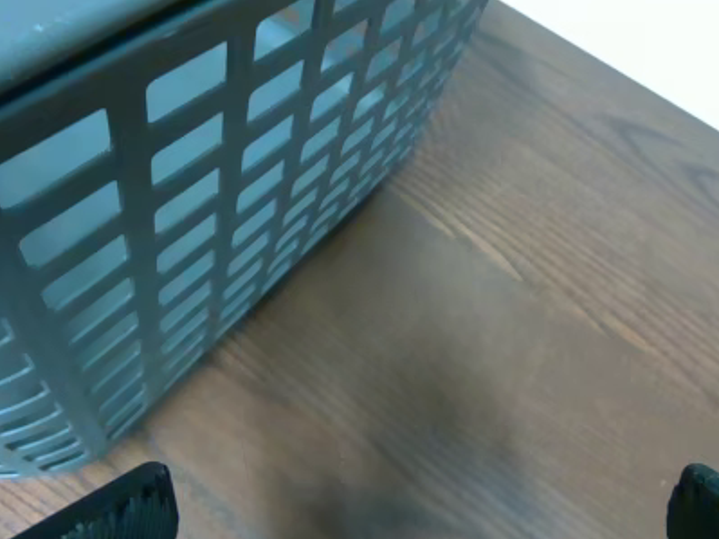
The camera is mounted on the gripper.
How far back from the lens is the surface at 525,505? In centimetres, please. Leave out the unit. 33.5
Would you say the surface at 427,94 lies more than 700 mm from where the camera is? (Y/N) N
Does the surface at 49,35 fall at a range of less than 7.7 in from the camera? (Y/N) Y
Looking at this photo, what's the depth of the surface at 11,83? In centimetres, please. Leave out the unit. 8.2
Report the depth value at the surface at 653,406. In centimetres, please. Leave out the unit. 38.8
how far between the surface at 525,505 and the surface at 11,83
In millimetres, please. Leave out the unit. 335
